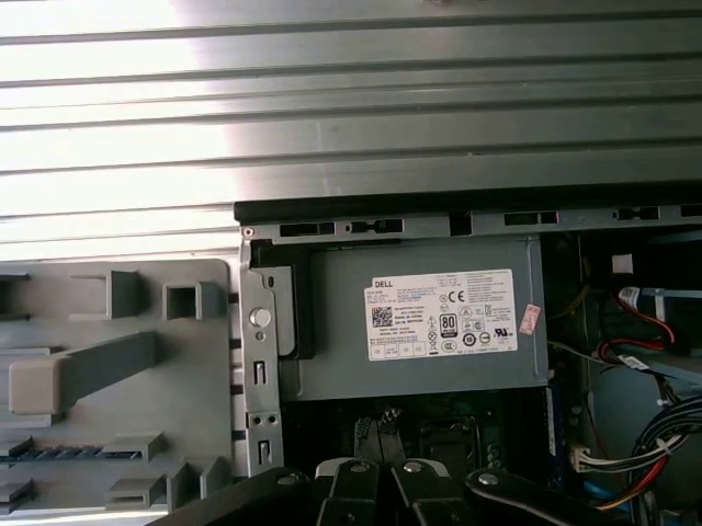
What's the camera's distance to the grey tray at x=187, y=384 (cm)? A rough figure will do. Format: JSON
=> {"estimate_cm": 37}
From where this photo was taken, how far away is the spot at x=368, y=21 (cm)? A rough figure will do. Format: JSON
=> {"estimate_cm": 39}
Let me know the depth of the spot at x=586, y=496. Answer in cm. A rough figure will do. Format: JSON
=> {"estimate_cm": 34}
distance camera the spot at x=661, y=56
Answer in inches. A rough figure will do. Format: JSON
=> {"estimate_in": 15}
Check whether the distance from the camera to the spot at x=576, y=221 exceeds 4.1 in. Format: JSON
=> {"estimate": true}
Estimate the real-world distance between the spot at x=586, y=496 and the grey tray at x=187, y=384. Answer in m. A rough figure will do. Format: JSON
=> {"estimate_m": 0.34}
